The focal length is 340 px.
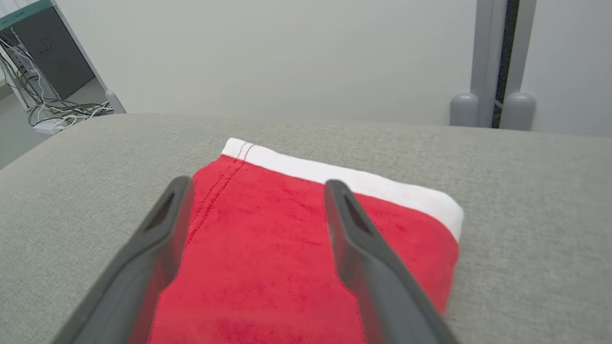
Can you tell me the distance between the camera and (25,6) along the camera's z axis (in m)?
1.559

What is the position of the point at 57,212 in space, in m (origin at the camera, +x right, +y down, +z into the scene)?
(-0.242, 0.040, 0.297)

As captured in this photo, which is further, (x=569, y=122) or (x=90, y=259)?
(x=569, y=122)

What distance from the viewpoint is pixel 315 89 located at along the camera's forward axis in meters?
0.653

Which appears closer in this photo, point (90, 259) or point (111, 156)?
point (90, 259)

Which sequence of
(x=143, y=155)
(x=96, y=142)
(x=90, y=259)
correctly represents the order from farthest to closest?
(x=96, y=142)
(x=143, y=155)
(x=90, y=259)

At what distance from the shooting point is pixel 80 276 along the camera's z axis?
0.224 meters

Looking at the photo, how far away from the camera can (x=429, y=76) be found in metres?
0.547

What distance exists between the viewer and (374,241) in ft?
0.277

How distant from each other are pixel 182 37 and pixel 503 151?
2.234ft

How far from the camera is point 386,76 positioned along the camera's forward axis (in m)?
0.575

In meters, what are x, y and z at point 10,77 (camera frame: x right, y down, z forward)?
(-1.535, -0.497, 1.537)

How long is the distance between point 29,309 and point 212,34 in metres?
0.605

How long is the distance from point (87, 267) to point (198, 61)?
0.612m

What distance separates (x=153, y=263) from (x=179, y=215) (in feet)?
0.057

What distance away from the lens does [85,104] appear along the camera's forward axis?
5.536 feet

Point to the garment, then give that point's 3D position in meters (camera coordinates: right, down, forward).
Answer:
[271, 282], at (-0.017, 0.053, 0.161)

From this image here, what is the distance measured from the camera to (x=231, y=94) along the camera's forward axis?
2.501 ft
